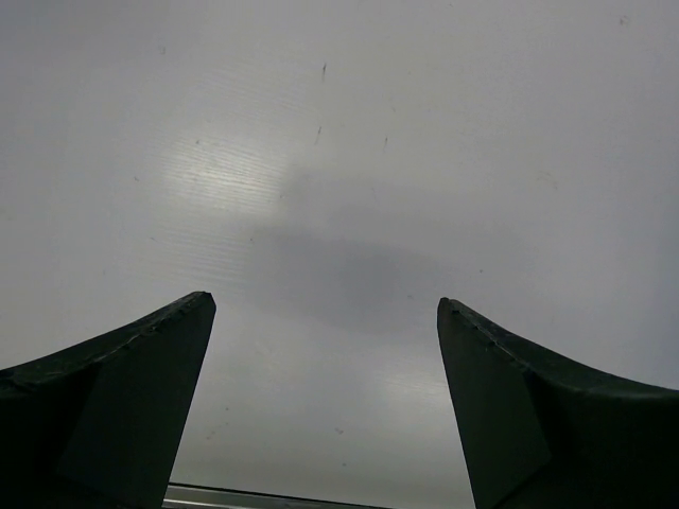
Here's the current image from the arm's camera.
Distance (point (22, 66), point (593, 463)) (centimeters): 46.8
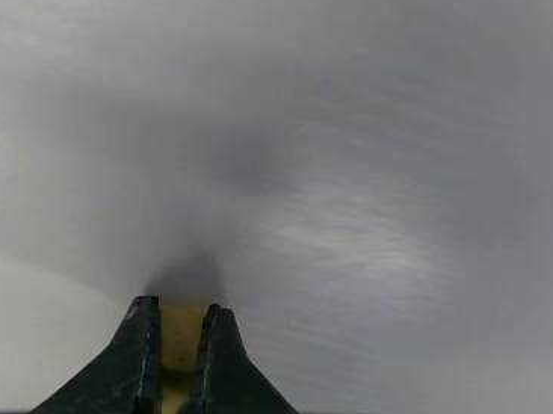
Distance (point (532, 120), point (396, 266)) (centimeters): 4.5
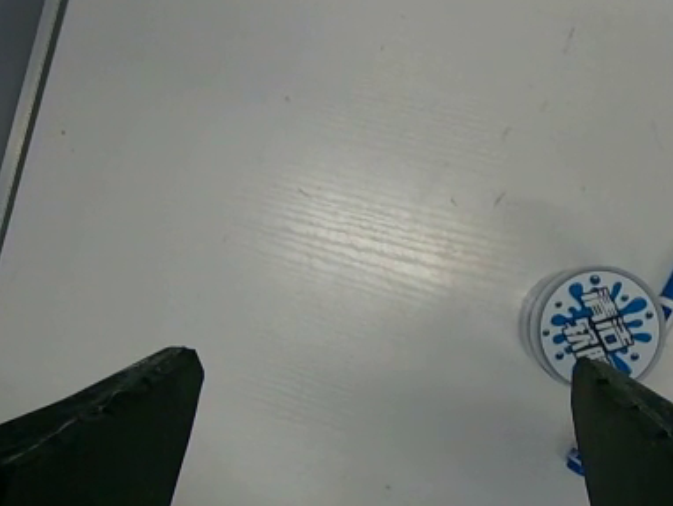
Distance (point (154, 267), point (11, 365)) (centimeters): 11.0
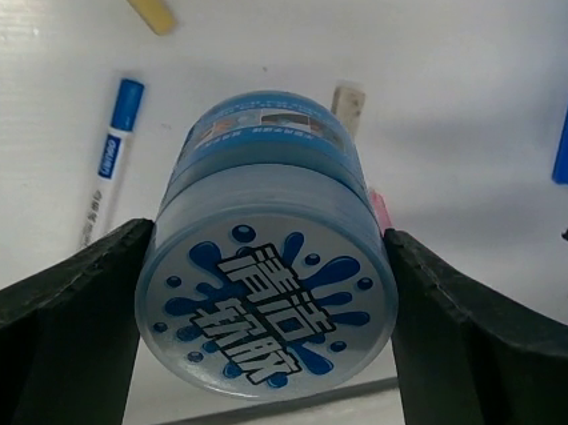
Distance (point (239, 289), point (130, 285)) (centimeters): 2.7
